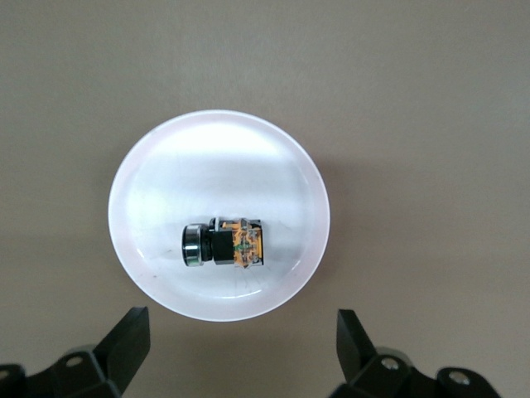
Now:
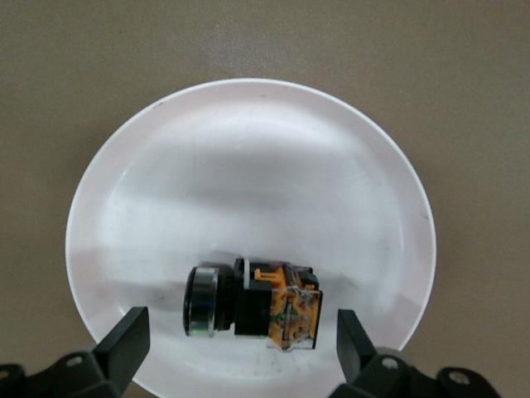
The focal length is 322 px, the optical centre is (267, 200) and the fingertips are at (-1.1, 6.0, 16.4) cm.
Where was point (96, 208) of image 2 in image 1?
[123, 198]
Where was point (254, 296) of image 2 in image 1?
[222, 235]
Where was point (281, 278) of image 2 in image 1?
[239, 225]
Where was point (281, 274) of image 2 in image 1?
[239, 223]
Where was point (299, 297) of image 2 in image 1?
[249, 233]
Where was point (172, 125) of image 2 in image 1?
[162, 142]
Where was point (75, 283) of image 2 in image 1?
[117, 246]
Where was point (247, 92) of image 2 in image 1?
[204, 119]
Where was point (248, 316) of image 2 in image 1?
[220, 248]
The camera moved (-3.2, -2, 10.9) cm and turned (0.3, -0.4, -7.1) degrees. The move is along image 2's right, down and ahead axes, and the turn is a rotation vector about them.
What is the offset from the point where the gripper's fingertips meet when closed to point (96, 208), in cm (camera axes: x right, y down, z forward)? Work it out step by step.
Match in image 1: (123, 198)
Lens distortion: small
With the camera's turn undone = (123, 198) rotated by (-0.3, 0.4, 7.1) degrees = (127, 182)
Parallax in x = 127 - 96 = 31 px
Pixels from centre = 127 - 267 = -140 px
Depth = (focal length × move right - pixels from centre × move ahead) / parallax = (322 × (-3.2) - (-140) × 10.9) / 31 = (-1030.4 - (-1526)) / 31 = 495.6 / 31 = 16.0 cm
Right of the camera = (x - centre x) × depth / focal length = (96 - 267) × 16.0 / 322 = -8.5 cm
Down from the camera = (y - centre y) × depth / focal length = (208 - 200) × 16.0 / 322 = 0.4 cm
From the fingertips = (right, down, depth) - fingertips = (-8.5, 0.4, 16.0) - (-1.1, 6.0, 16.4) = (-7.4, -5.6, -0.4) cm
Between the fingers? no
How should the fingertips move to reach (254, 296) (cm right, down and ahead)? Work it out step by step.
Match in image 1: (222, 235)
Lens distortion: small
With the camera's turn undone = (222, 235) rotated by (-0.3, 0.4, 7.1) degrees = (220, 231)
Parallax in y = 231 - 296 = -65 px
Pixels from centre = 231 - 200 = 31 px
Depth = (focal length × move down - pixels from centre × move ahead) / parallax = (322 × (-2) - 31 × 10.9) / (-65) = (-644 - 337.9) / (-65) = -981.9 / (-65) = 15.1 cm
Right of the camera = (x - centre x) × depth / focal length = (254 - 267) × 15.1 / 322 = -0.6 cm
Down from the camera = (y - centre y) × depth / focal length = (296 - 200) × 15.1 / 322 = 4.5 cm
From the fingertips = (right, down, depth) - fingertips = (-0.6, 4.5, 15.1) - (-1.1, 6.0, 16.4) = (0.5, -1.5, -1.3) cm
Between the fingers? maybe
